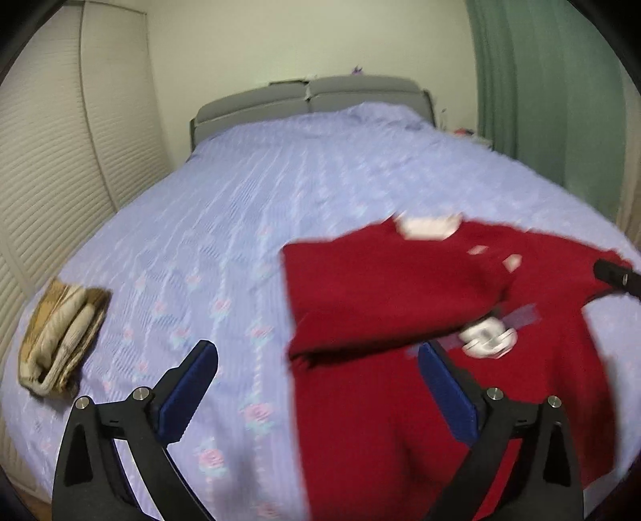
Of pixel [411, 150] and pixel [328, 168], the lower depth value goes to pixel [328, 168].
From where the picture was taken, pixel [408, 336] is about 19.5 cm away.
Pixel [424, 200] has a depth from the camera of 39.0 cm.
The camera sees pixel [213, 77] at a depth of 140.5 cm.
